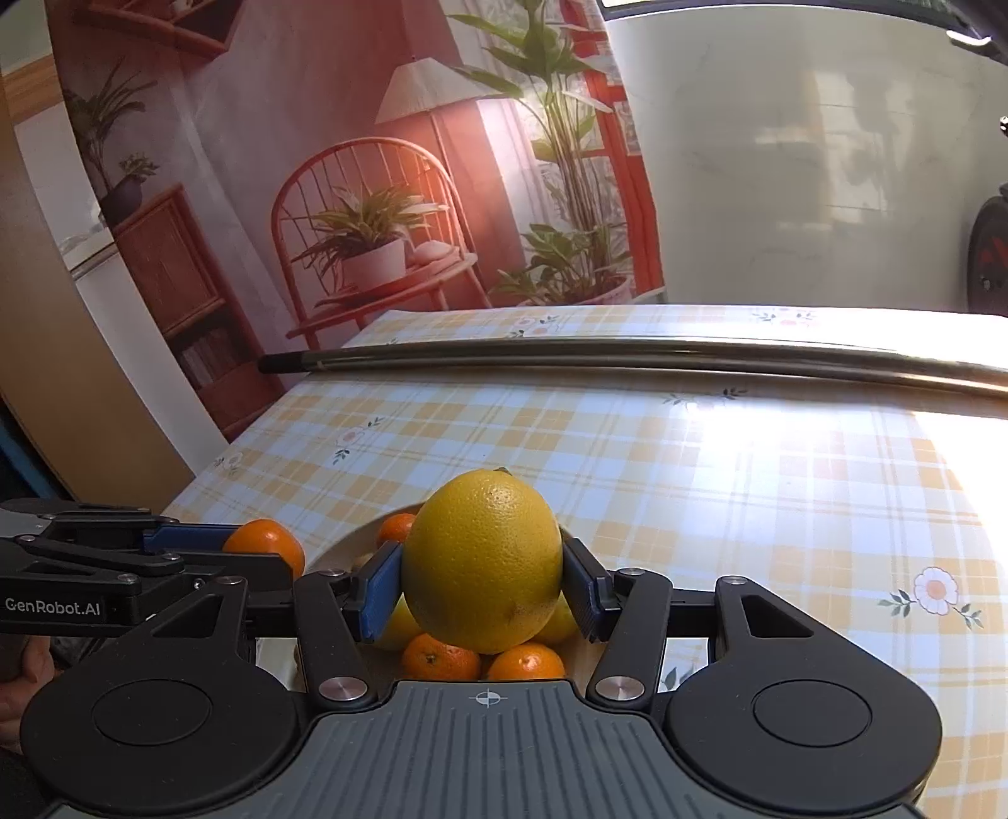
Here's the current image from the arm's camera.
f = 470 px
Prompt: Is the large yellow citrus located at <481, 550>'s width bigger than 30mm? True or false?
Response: True.

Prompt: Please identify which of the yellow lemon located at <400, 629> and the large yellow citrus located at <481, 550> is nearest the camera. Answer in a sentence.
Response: Of the yellow lemon located at <400, 629> and the large yellow citrus located at <481, 550>, the one in front from the camera's view is the large yellow citrus.

